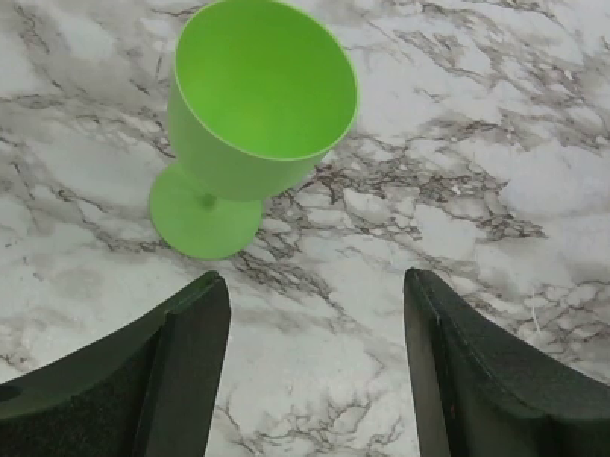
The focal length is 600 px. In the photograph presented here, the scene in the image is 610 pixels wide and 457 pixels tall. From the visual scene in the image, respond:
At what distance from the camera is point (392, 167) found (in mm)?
465

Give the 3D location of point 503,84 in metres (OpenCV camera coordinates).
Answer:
(0.183, -0.133, 0.534)

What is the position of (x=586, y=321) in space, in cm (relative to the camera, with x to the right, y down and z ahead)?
(23.1, 7.6, 47.6)

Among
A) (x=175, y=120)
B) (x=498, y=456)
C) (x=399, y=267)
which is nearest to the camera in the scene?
(x=498, y=456)

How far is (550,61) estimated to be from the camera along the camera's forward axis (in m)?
0.566

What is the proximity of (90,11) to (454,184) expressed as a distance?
304 millimetres

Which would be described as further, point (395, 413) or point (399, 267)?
point (399, 267)

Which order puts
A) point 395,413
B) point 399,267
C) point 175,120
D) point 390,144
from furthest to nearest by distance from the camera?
1. point 390,144
2. point 399,267
3. point 395,413
4. point 175,120

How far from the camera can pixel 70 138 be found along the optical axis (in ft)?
1.291

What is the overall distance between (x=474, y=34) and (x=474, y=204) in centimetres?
17.7

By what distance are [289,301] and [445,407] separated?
0.312m

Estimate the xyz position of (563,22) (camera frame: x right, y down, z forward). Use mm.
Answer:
(269, -214, 593)

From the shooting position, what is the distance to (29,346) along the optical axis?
1.141 ft

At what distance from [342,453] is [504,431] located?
0.343 metres

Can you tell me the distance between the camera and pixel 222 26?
0.276m

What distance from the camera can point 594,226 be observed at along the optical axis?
51.2 centimetres

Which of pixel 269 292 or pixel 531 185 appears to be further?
pixel 531 185

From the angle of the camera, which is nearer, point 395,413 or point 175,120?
point 175,120

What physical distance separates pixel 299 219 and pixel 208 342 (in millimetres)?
301

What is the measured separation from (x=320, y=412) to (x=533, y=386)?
1.072 ft

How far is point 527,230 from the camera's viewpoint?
0.487 m

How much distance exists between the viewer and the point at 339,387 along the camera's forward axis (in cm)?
39.4

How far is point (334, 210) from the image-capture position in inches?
17.18
